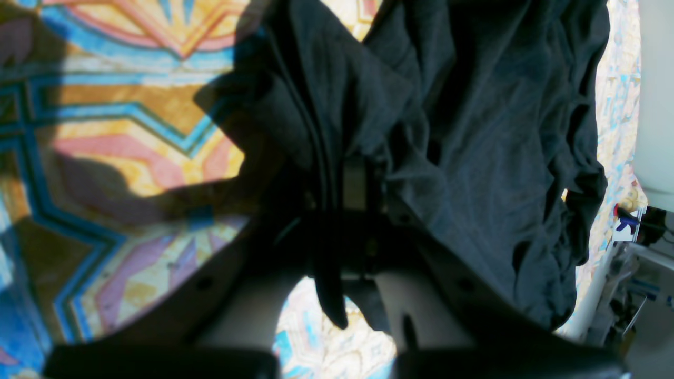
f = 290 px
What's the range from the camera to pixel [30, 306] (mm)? about 72 millimetres
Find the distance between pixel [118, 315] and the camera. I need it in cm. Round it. about 8 centimetres
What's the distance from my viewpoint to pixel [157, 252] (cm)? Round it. about 9 centimetres
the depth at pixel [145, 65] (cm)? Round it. about 7 centimetres
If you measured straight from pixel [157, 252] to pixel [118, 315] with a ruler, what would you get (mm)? about 21 millimetres
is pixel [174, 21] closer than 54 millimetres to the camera nope
